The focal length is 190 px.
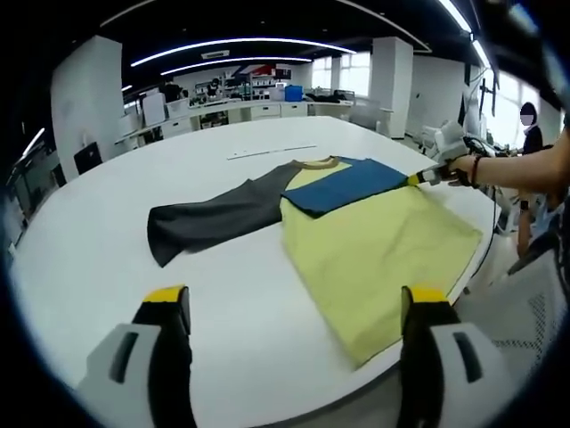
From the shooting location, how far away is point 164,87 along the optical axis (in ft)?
9.14

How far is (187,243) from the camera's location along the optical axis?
0.24 meters

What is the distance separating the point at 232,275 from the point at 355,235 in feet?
0.59

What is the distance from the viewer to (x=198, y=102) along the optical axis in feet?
13.35

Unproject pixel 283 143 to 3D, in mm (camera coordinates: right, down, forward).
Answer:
(-35, -232, 632)

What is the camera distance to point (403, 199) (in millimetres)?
350

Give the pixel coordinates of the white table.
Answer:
(107,232)

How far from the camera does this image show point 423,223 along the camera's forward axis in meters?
0.29

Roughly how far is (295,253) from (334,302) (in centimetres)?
8.4

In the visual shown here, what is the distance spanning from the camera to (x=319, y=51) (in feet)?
16.21

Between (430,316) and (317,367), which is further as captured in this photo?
(317,367)

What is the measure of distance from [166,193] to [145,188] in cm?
10.9

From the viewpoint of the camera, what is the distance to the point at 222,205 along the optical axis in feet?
1.03

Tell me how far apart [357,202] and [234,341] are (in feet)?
0.98

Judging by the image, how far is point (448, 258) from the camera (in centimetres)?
21.9

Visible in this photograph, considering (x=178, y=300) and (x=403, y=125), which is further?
(x=403, y=125)

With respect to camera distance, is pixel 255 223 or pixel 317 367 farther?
pixel 255 223

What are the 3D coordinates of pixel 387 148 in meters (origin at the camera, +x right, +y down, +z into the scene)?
(0.369, -0.238, 0.645)
